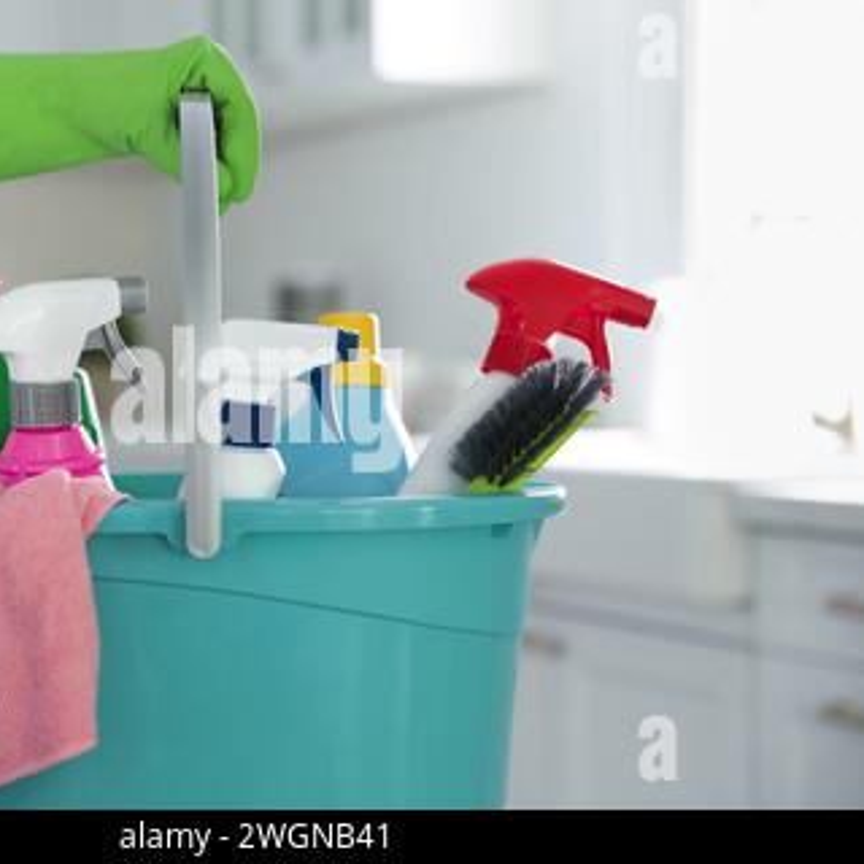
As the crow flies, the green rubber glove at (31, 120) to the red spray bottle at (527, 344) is 0.27 m.
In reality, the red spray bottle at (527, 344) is 0.09 m wide.
